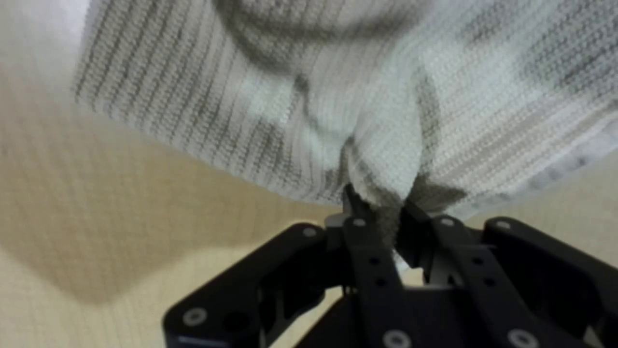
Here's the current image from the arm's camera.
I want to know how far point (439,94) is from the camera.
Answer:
I'd say 151 millimetres.
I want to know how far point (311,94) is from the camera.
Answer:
I'd say 155 millimetres.
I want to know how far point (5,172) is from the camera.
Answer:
I'd say 187 millimetres.
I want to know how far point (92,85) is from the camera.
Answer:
I'd say 154 millimetres.
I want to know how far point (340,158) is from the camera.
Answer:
I'd say 161 millimetres.
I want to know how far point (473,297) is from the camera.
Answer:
I'd say 84 millimetres.
